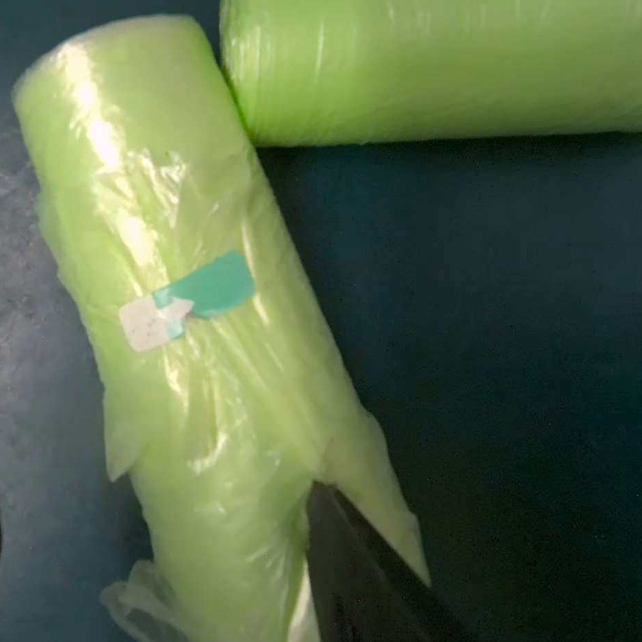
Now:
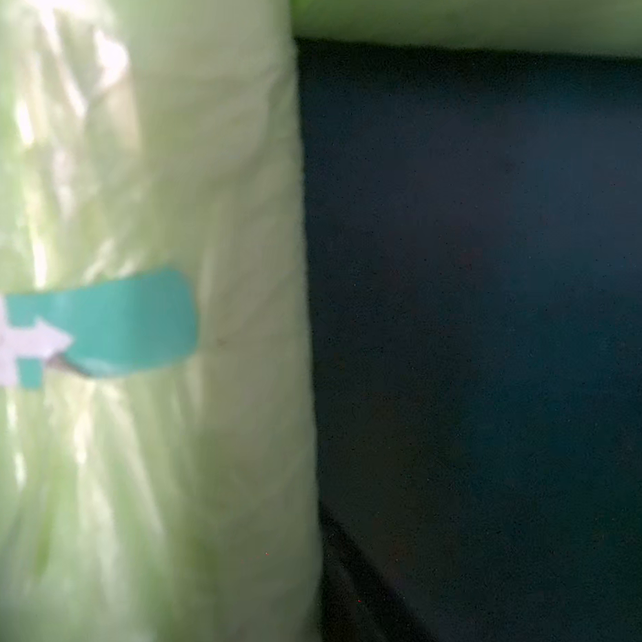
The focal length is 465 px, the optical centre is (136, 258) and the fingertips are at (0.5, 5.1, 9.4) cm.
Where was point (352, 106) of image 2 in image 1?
[299, 185]
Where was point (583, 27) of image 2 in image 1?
[428, 124]
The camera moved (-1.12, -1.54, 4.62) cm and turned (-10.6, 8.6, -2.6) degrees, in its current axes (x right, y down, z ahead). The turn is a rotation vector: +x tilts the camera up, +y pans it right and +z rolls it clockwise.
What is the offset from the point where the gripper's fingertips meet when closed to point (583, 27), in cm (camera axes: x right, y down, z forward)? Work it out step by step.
Same point in image 1: (428, 124)
Lens distortion: small
With the camera's turn undone = (428, 124) rotated by (10.6, -8.6, 2.6) degrees = (362, 52)
Parallax in x = 362 - 583 = -221 px
Pixels from centre = 362 - 136 = 226 px
Depth = (focal length * move right - pixels from centre * move ahead) / parallax = (465 * (-1.12) - 226 * 4.62) / (-221) = (-520.8 - 1044.12) / (-221) = -1564.92 / (-221) = 7.1 cm
Right of the camera ~ 6.8 cm
Down from the camera ~ -3.3 cm
Offset = (right, down, depth) - fingertips = (6.8, -3.3, 7.1) - (0.5, 5.1, 9.4) = (6.3, -8.4, -2.3) cm
Would the fingertips close on that exact spot? no
